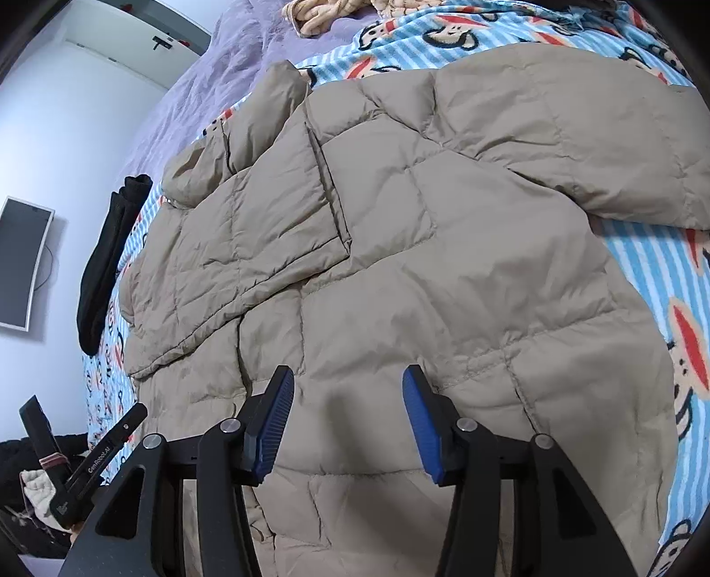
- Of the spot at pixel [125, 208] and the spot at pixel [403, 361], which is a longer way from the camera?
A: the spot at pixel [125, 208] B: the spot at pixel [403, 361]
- A
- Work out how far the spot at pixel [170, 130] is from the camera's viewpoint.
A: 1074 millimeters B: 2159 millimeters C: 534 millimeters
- C
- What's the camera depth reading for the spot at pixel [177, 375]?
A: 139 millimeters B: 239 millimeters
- B
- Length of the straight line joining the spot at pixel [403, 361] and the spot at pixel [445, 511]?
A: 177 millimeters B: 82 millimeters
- B
